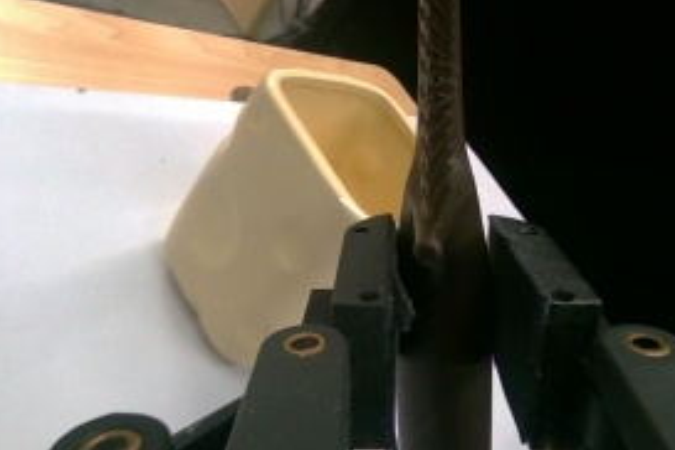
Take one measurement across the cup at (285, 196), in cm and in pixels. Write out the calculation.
True size ≈ 13.1 cm
Edge pixels: (186, 301), (382, 95)
Size in pixels = sqrt((382 - 186)^2 + (301 - 95)^2) = 284 px
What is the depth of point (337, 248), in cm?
18.8
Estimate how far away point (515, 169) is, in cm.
126.4
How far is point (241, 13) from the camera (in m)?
1.90
